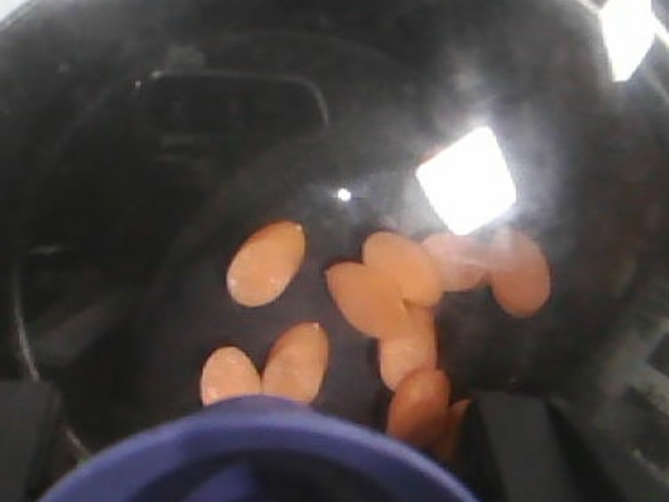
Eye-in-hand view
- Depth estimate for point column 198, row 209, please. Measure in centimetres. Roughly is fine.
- 24 cm.
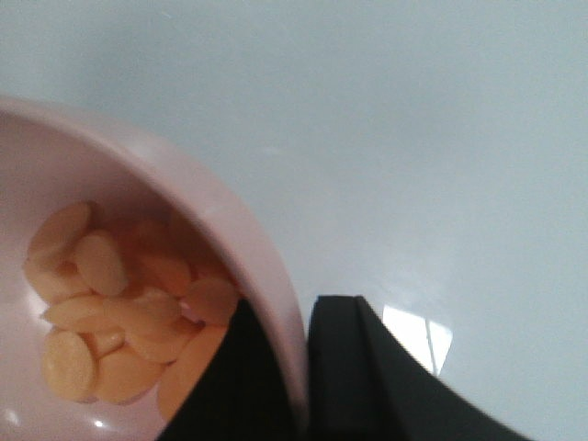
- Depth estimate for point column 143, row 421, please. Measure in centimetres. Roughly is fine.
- 15 cm.
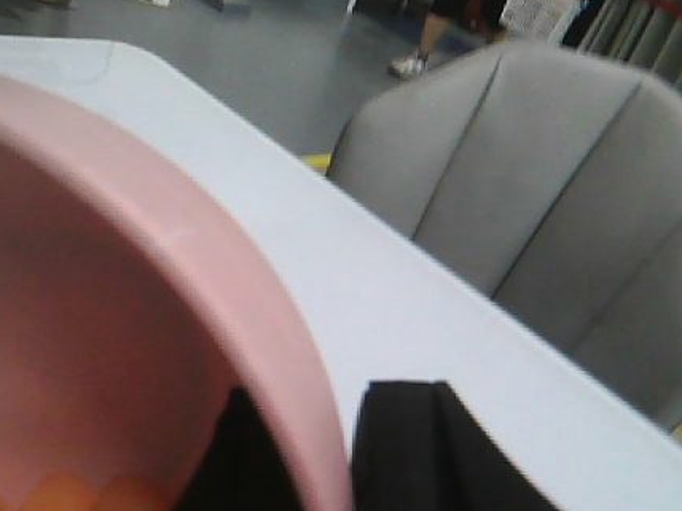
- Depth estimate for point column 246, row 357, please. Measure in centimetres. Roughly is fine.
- 9 cm.
